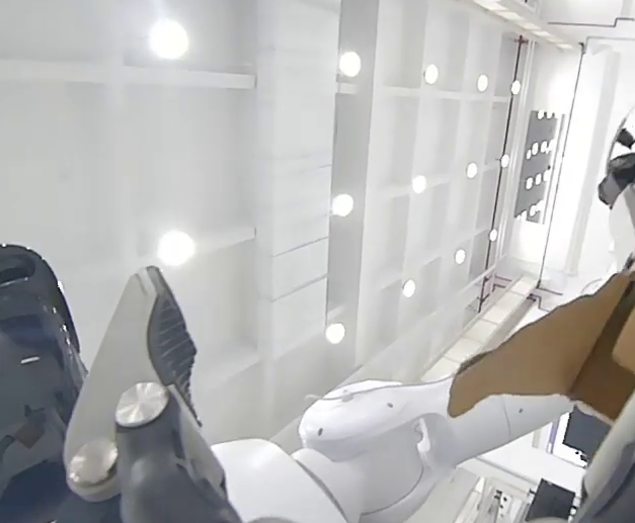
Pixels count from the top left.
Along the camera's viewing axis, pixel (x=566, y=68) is 18 ft out.
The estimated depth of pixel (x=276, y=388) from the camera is 16 ft.
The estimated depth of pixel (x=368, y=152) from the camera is 16 ft.
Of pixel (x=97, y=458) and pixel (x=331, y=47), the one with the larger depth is pixel (x=331, y=47).
